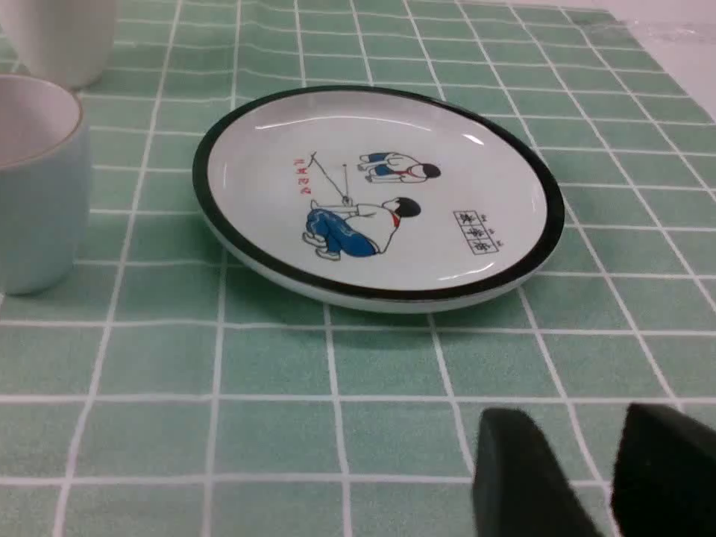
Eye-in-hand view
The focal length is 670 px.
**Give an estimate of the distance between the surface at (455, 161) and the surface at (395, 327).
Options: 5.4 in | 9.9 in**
5.4 in

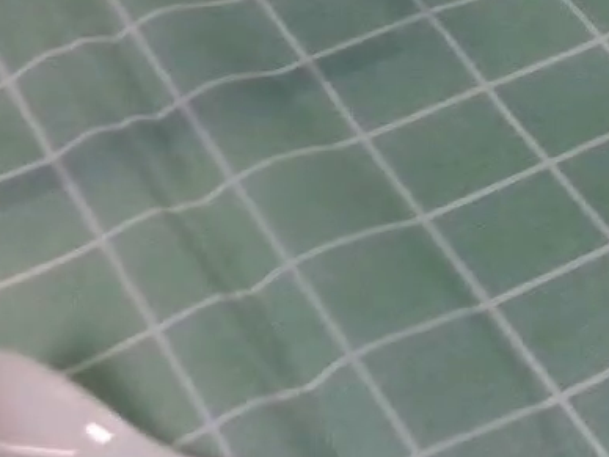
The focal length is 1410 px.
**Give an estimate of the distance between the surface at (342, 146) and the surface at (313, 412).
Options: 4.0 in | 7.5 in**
4.0 in

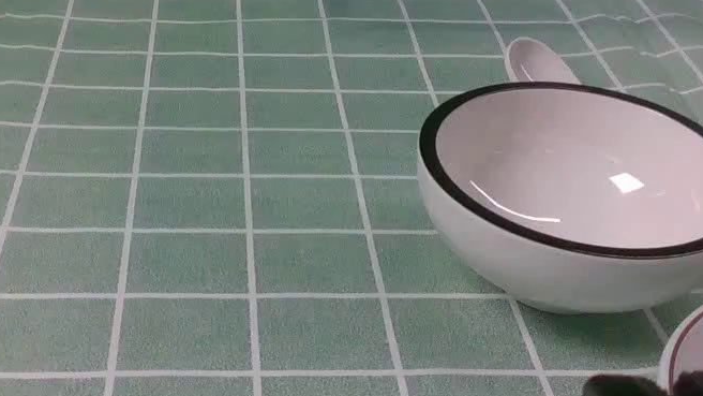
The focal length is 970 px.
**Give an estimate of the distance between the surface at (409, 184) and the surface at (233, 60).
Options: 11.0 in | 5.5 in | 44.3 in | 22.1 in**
5.5 in

